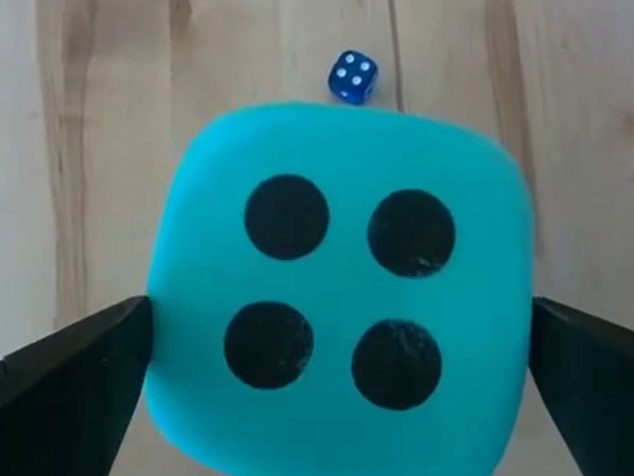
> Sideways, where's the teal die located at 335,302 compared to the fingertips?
2 millimeters left
